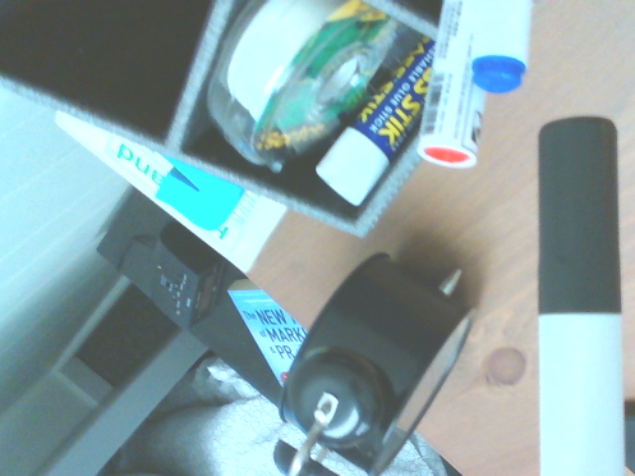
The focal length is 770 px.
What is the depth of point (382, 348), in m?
0.318
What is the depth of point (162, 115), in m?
0.270
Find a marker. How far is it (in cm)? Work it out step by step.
Location: (504, 22)
Endpoints: (474, 46), (528, 46)
Size in the image = 528 - 474 = 54 px
Actual size: about 1.4 cm
Distance = focal length * actual size / size in the image = 770 * 1.4 / 54 = 20.0 cm
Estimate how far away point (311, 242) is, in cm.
39.6
